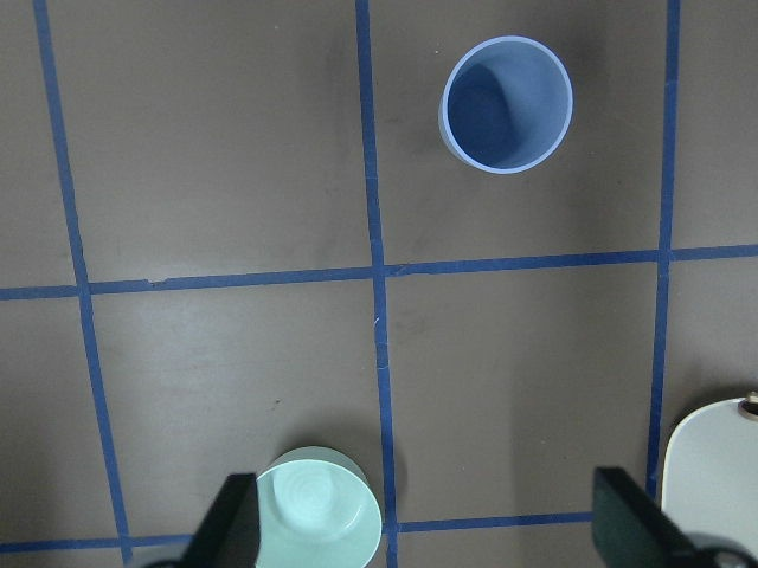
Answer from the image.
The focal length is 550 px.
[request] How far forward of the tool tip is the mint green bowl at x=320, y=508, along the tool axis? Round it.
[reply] That'd be 32 cm.
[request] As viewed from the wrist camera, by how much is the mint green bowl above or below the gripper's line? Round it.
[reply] Just 18 cm down.
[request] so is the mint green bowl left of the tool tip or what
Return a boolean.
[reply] true
